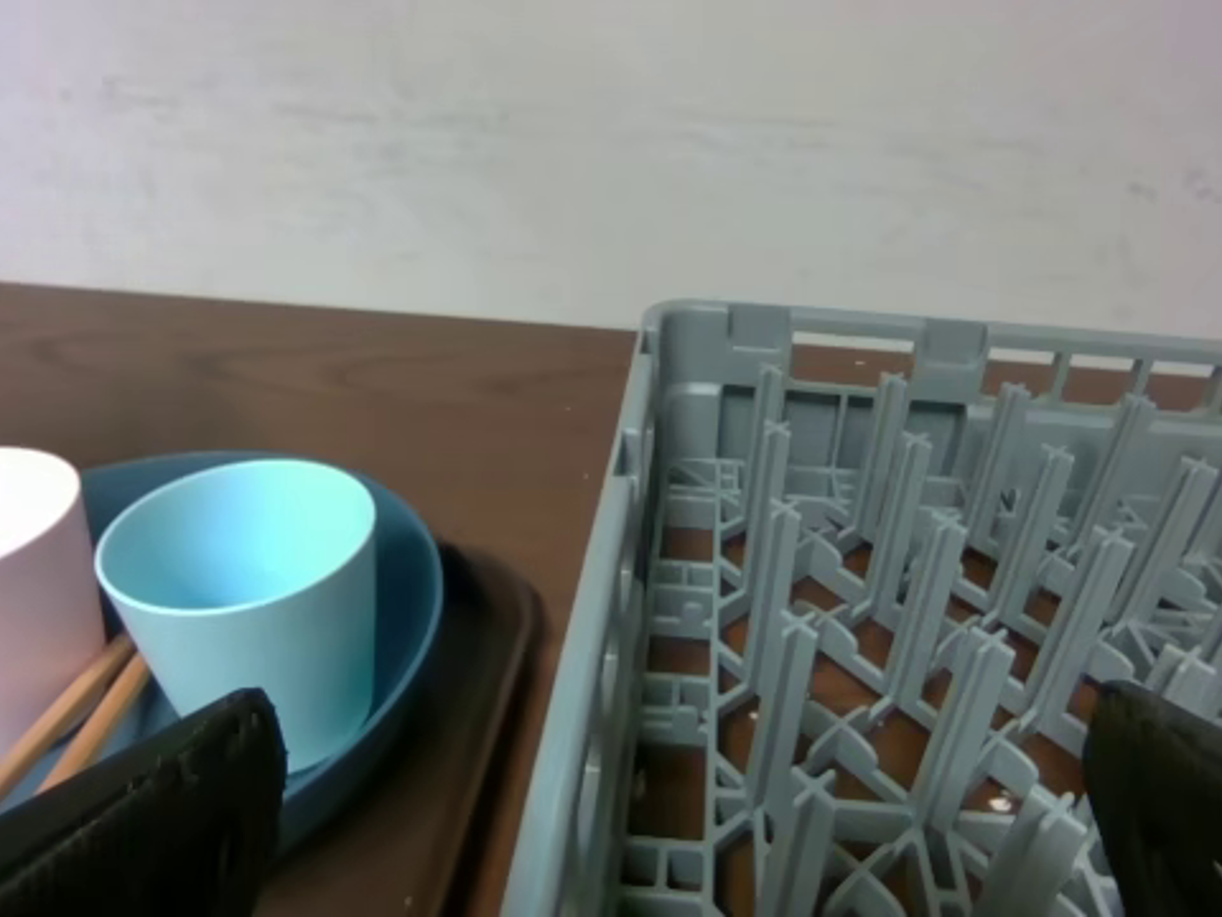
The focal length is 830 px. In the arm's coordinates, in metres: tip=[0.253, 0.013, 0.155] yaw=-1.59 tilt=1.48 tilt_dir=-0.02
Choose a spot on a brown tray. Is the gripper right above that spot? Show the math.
Brown tray: at (375, 867)
Where the gripper would land: below the picture
Error right in the picture ≈ -0.082 m
Error up in the picture ≈ 0.087 m
Picture right, in the arm's axes = (cos(yaw), sin(yaw)) = (cos(-1.59), sin(-1.59)) = (-0.019, -1.000)
Picture up, in the arm's axes = (-sin(yaw), cos(yaw)) = (1.000, -0.019)
Move = error right × picture right + error up × picture up = -0.082 × (-0.019, -1.000) + 0.087 × (1.000, -0.019) = (0.089, 0.080) m
New position = tip + move = (0.253, 0.013) + (0.089, 0.080) = (0.342, 0.093) m
Distance to move = √(0.089² + 0.080²) = 0.120 m
Lined up (within 0.02 m)? 0.120 ≥ 0.02, so no
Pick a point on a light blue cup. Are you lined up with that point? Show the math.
Light blue cup: at (232, 559)
Where the gripper would land: below the picture
Error right in the picture ≈ -0.144 m
Error up in the picture ≈ 0.158 m
Picture right, in the arm's axes = (cos(yaw), sin(yaw)) = (cos(-1.59), sin(-1.59)) = (-0.019, -1.000)
Picture up, in the arm's axes = (-sin(yaw), cos(yaw)) = (1.000, -0.019)
Move = error right × picture right + error up × picture up = -0.144 × (-0.019, -1.000) + 0.158 × (1.000, -0.019) = (0.161, 0.141) m
New position = tip + move = (0.253, 0.013) + (0.161, 0.141) = (0.414, 0.154) m
Distance to move = √(0.161² + 0.141²) = 0.214 m
Lined up (within 0.02 m)? 0.214 ≥ 0.02, so no
